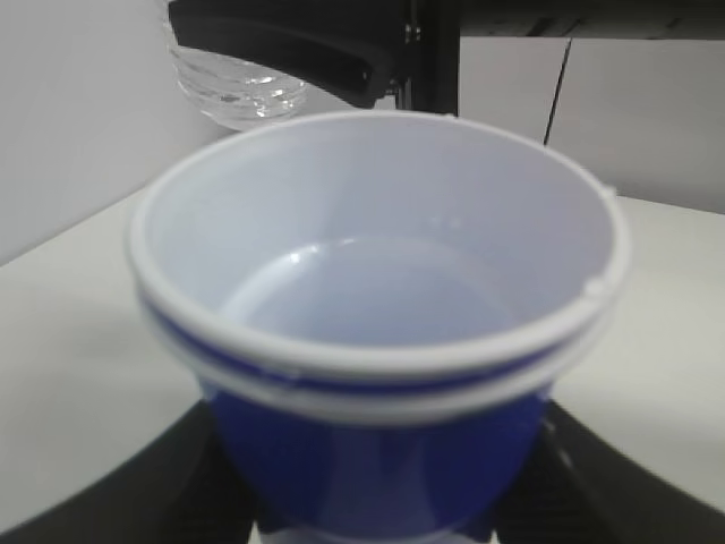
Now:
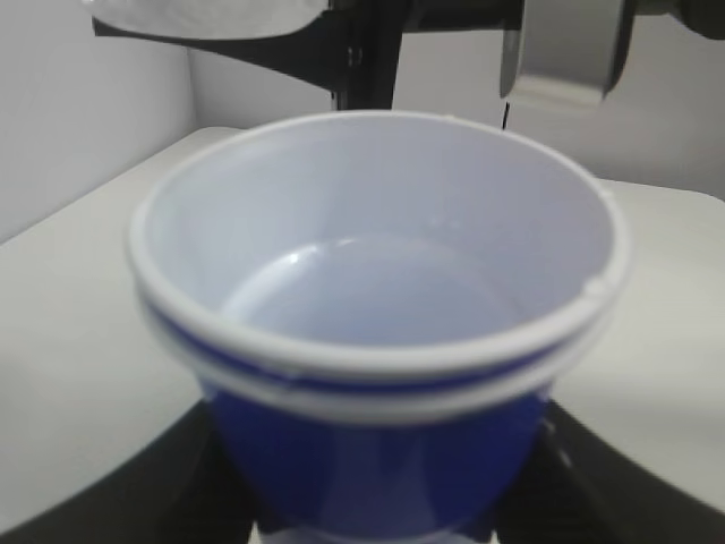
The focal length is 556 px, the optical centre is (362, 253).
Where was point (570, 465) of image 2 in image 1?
on the gripper
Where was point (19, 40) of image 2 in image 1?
[82, 40]
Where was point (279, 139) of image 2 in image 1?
moved
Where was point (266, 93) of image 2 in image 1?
[310, 100]
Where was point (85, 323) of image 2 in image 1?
[132, 316]
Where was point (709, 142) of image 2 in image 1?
out of view
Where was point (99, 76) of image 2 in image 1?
[153, 78]
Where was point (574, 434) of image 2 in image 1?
on the gripper
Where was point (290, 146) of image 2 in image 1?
moved
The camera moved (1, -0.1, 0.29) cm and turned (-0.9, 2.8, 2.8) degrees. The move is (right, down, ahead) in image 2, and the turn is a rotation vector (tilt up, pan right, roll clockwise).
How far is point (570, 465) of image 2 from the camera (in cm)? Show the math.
Same point in image 1: it moves with the camera, so can't triangulate
Depth by eye ~ 7.8 cm
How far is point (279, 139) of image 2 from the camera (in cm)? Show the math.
Same point in image 1: it moved, so can't triangulate
Depth by eye ~ 10.7 cm
